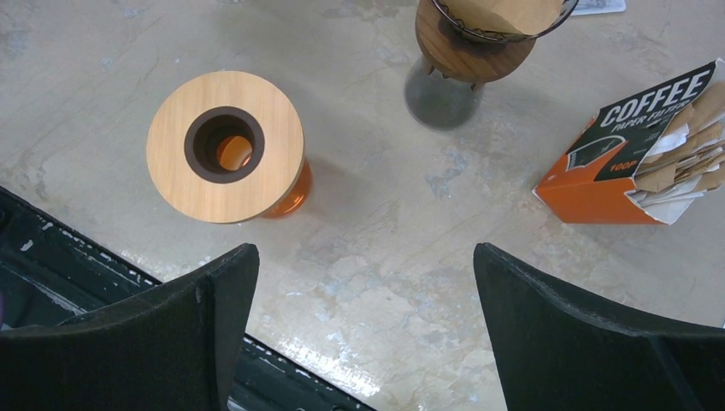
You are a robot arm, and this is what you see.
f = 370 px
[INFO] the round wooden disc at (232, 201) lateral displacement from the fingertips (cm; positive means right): -10.0
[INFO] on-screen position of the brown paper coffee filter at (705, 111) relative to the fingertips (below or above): above
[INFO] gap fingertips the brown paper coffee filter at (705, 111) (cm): 31.9
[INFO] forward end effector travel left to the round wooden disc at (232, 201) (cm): 9.6
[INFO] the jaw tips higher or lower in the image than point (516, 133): lower
